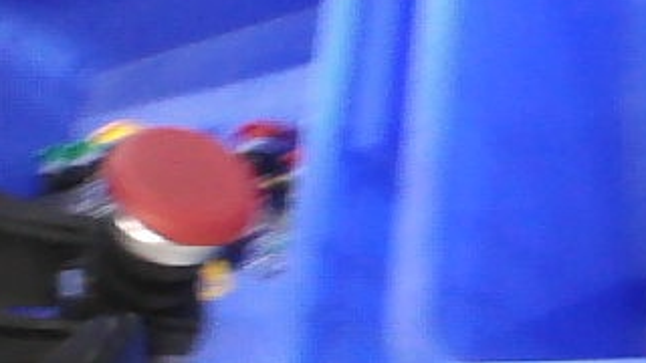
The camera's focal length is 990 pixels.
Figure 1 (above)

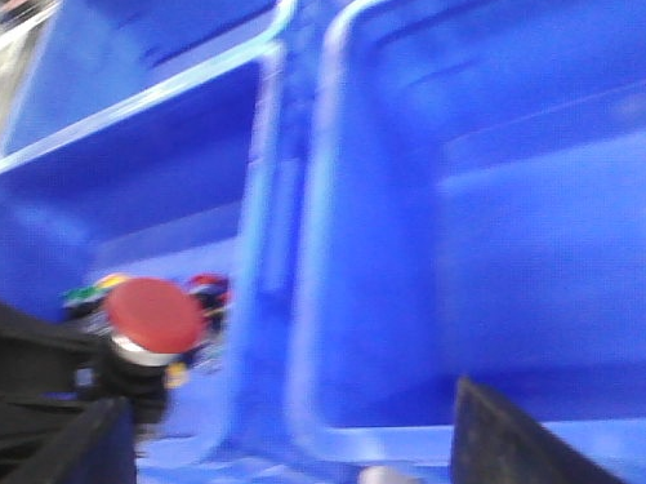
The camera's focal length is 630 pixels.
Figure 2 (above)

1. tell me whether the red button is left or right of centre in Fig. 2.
left
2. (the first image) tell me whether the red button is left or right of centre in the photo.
left
